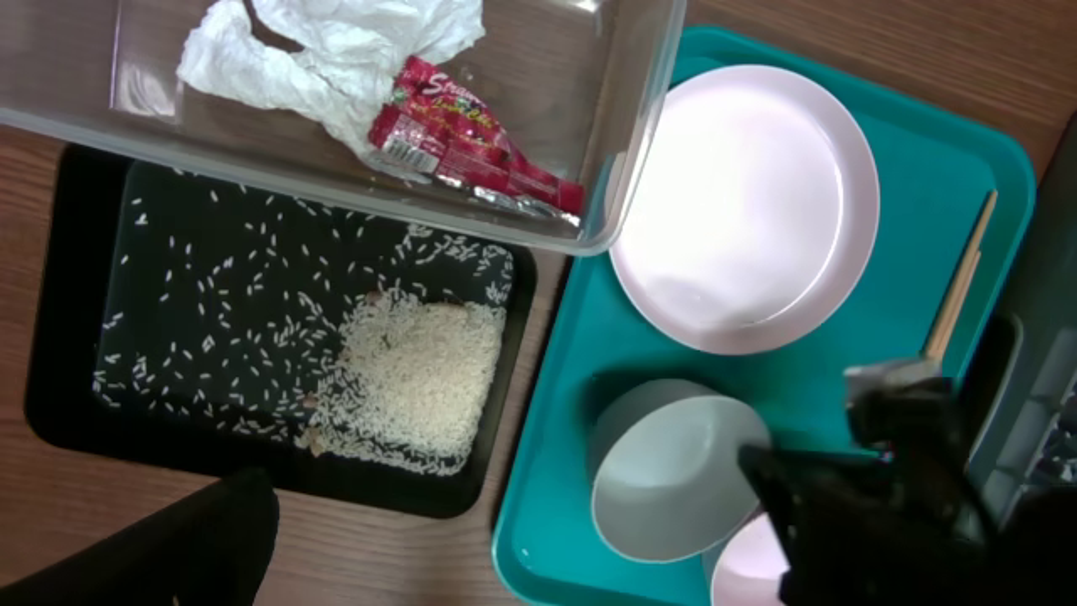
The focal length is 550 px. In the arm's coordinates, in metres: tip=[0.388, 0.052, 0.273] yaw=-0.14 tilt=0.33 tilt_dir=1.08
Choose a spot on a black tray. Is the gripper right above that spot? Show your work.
Black tray: at (76, 423)
Spot straight below the gripper: (490, 297)
Gap right in the picture: about -0.263 m
Gap up in the picture: about -0.080 m
Picture right, in the arm's axes = (cos(yaw), sin(yaw)) = (cos(-0.14), sin(-0.14)) = (0.990, -0.140)
Picture up, in the arm's axes = (-sin(yaw), cos(yaw)) = (0.140, 0.990)
Move = gap right * picture right + gap up * picture up = -0.263 * (0.990, -0.140) + (-0.080) * (0.140, 0.990) = (-0.272, -0.042) m
Goal = tip + move = (0.388, 0.052) + (-0.272, -0.042) = (0.116, 0.010) m
Length of the move = sqrt((-0.272)^2 + (-0.042)^2) = 0.275 m
Lined up (within 0.02 m)? 0.275 >= 0.02, so no
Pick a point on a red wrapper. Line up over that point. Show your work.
Red wrapper: at (440, 135)
Spot straight below the gripper: (490, 297)
Gap right in the picture: about -0.030 m
Gap up in the picture: about 0.100 m
Picture right, in the arm's axes = (cos(yaw), sin(yaw)) = (cos(-0.14), sin(-0.14)) = (0.990, -0.140)
Picture up, in the arm's axes = (-sin(yaw), cos(yaw)) = (0.140, 0.990)
Move = gap right * picture right + gap up * picture up = -0.030 * (0.990, -0.140) + 0.100 * (0.140, 0.990) = (-0.016, 0.103) m
Goal = tip + move = (0.388, 0.052) + (-0.016, 0.103) = (0.372, 0.155) m
Length of the move = sqrt((-0.016)^2 + 0.103^2) = 0.104 m
Lined up before the move (within 0.02 m)? 0.104 >= 0.02, so no
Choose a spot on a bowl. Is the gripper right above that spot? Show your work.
Bowl: at (675, 499)
Spot straight below the gripper: (490, 297)
Gap right in the picture: about 0.127 m
Gap up in the picture: about -0.140 m
Picture right, in the arm's axes = (cos(yaw), sin(yaw)) = (cos(-0.14), sin(-0.14)) = (0.990, -0.140)
Picture up, in the arm's axes = (-sin(yaw), cos(yaw)) = (0.140, 0.990)
Move = gap right * picture right + gap up * picture up = 0.127 * (0.990, -0.140) + (-0.140) * (0.140, 0.990) = (0.106, -0.156) m
Goal = tip + move = (0.388, 0.052) + (0.106, -0.156) = (0.494, -0.104) m
Length of the move = sqrt(0.106^2 + (-0.156)^2) = 0.189 m
Lined up (within 0.02 m)? 0.189 >= 0.02, so no
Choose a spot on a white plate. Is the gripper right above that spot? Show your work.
White plate: at (742, 251)
Spot straight below the gripper: (490, 297)
Gap right in the picture: about 0.173 m
Gap up in the picture: about 0.031 m
Picture right, in the arm's axes = (cos(yaw), sin(yaw)) = (cos(-0.14), sin(-0.14)) = (0.990, -0.140)
Picture up, in the arm's axes = (-sin(yaw), cos(yaw)) = (0.140, 0.990)
Move = gap right * picture right + gap up * picture up = 0.173 * (0.990, -0.140) + 0.031 * (0.140, 0.990) = (0.176, 0.006) m
Goal = tip + move = (0.388, 0.052) + (0.176, 0.006) = (0.564, 0.058) m
Length of the move = sqrt(0.176^2 + 0.006^2) = 0.176 m
Lined up (within 0.02 m)? 0.176 >= 0.02, so no
